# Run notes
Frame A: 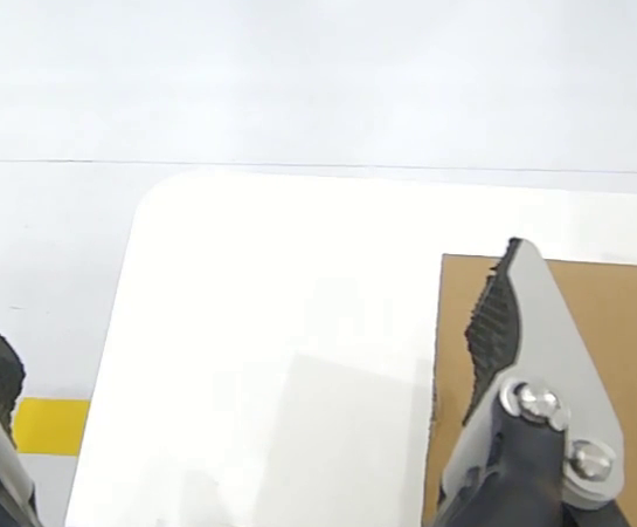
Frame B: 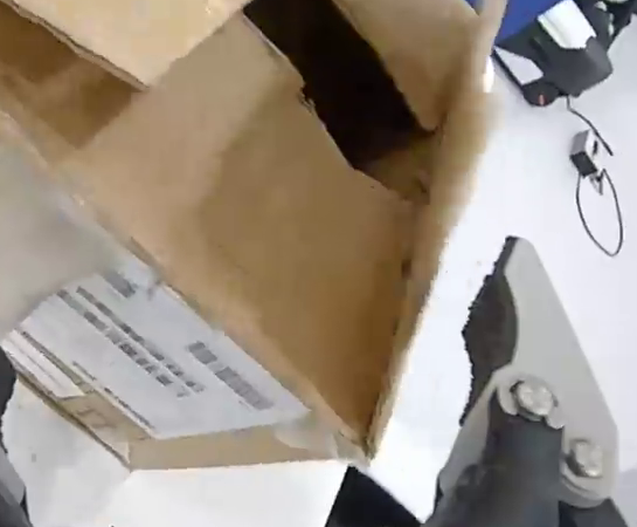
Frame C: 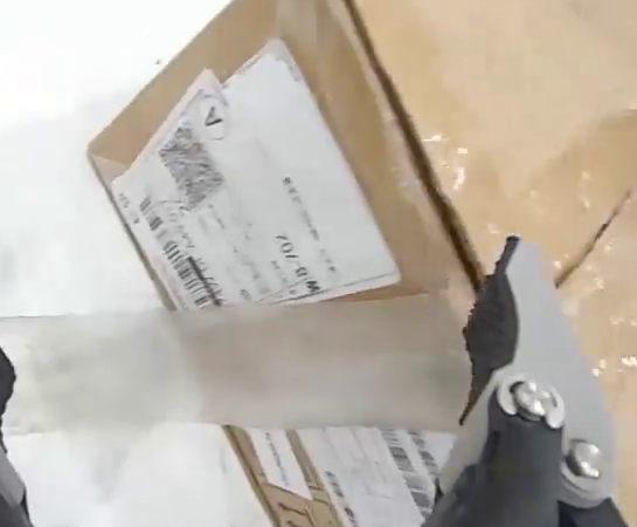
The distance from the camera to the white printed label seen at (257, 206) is 0.19 meters.
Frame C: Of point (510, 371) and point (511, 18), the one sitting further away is point (511, 18).
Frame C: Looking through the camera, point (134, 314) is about 0.25 meters away.
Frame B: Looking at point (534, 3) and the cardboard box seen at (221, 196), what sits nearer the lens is the cardboard box seen at (221, 196).
